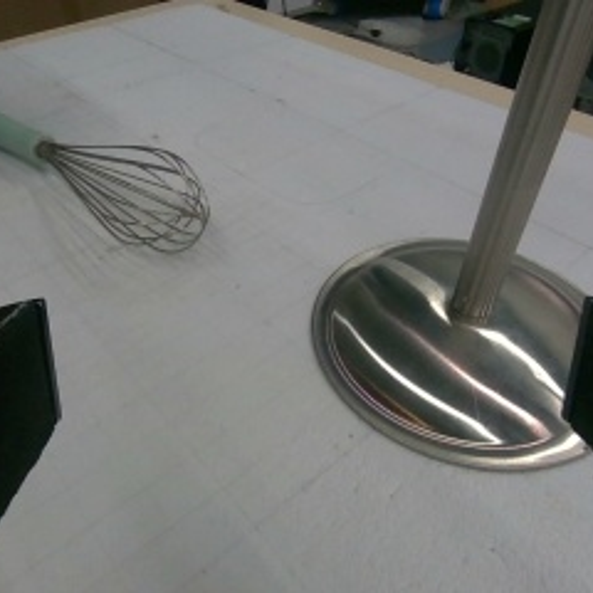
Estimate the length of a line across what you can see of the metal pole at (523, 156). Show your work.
Real size ≈ 1.9 cm
Edge pixels: (500, 147), (548, 166)
Size in the image = √((548 − 500)² + (166 − 147)²) = 52 px
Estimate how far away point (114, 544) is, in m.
0.19
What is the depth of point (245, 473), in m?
0.21
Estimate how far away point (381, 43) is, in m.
2.44
